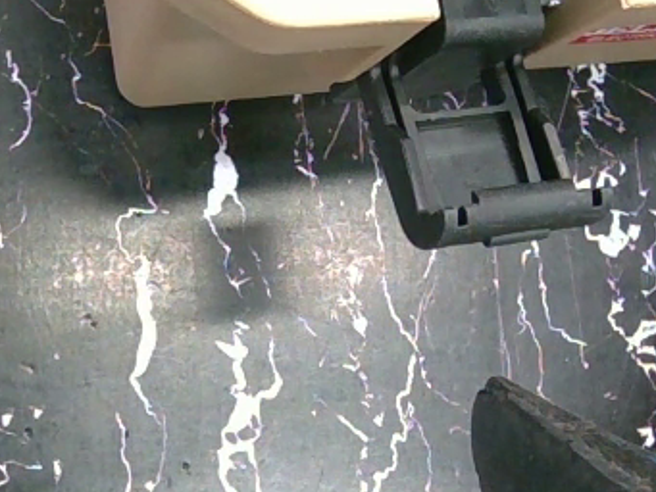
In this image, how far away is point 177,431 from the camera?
0.33 meters

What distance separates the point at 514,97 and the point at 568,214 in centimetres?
4.3

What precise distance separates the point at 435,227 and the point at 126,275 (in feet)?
0.53

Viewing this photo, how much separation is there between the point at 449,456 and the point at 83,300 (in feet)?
0.57

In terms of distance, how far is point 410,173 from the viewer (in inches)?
8.72

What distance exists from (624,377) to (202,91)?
23.9 centimetres

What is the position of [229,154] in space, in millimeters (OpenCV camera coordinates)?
(-42, -38, 352)

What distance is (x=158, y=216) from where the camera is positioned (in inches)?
13.30

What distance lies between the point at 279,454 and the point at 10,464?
10.9 cm

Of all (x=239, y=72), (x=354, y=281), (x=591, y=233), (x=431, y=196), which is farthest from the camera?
(x=591, y=233)

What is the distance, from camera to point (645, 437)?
0.41 meters

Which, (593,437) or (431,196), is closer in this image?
(593,437)

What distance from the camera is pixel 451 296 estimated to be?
379 millimetres

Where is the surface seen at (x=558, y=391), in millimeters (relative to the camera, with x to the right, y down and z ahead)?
(105, 67, 392)

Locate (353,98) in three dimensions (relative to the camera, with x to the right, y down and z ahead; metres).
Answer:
(0.010, -0.064, 0.374)

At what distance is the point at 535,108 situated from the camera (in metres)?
0.24

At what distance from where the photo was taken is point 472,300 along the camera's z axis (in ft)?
1.25

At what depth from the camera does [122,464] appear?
0.32m

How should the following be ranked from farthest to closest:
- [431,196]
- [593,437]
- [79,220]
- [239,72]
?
[79,220], [239,72], [431,196], [593,437]

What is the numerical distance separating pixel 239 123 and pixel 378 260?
8.4cm

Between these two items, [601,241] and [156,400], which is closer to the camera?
[156,400]

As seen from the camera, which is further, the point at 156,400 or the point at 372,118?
the point at 156,400

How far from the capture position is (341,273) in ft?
1.19
